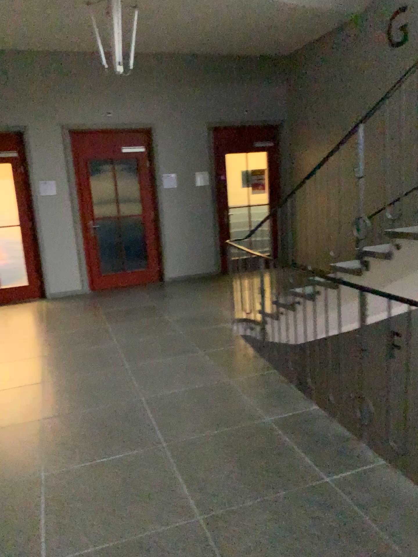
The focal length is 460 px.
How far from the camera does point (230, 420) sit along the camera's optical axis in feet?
9.82

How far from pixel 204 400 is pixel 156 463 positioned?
30.7 inches

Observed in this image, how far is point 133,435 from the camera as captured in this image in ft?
9.43

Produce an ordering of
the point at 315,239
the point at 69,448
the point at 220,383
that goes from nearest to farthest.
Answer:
the point at 69,448 < the point at 220,383 < the point at 315,239

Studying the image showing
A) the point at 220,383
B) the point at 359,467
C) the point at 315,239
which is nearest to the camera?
the point at 359,467

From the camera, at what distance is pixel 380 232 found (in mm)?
3307

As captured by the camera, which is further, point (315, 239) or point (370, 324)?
point (315, 239)

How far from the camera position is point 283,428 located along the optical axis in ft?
9.34

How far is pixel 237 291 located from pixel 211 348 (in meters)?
0.62

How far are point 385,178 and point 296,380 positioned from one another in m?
1.59

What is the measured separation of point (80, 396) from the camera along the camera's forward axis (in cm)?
348

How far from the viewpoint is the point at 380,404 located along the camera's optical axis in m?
2.49

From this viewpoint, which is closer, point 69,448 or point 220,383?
point 69,448

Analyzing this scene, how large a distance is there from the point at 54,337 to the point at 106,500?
2913 mm

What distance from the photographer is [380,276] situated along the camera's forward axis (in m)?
3.38

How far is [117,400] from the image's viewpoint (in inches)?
132

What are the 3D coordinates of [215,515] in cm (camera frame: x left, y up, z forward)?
(-3, -112, 213)

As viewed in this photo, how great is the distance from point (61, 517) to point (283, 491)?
106cm

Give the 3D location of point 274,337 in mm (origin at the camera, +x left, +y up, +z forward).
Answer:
(-614, -601, 4305)

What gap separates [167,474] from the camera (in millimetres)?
2463

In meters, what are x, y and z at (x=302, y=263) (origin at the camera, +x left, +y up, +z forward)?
(-0.86, 0.08, 4.22)

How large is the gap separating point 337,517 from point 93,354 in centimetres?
281

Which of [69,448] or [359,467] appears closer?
[359,467]
